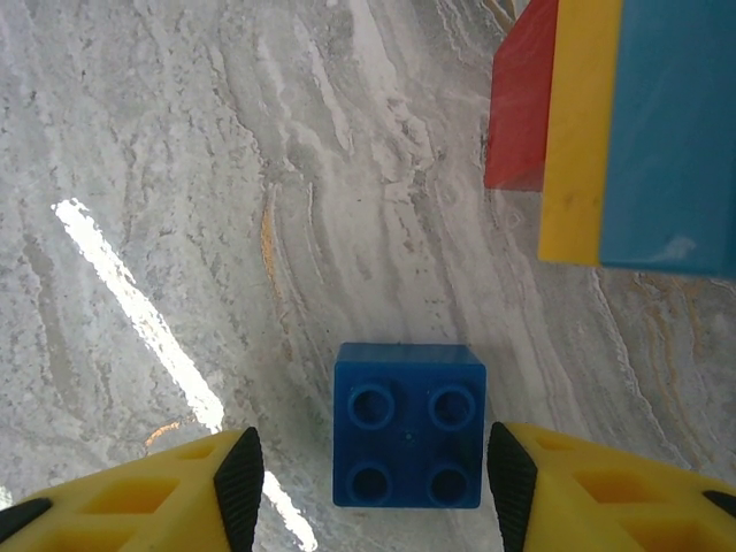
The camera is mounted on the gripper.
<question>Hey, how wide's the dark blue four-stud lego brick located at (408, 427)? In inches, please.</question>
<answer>1.2 in</answer>
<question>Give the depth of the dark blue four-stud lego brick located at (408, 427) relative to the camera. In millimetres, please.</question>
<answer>93 mm</answer>
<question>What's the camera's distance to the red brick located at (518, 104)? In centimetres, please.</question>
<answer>8.6 cm</answer>
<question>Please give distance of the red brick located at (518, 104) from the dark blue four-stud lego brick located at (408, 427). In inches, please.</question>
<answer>2.7 in</answer>
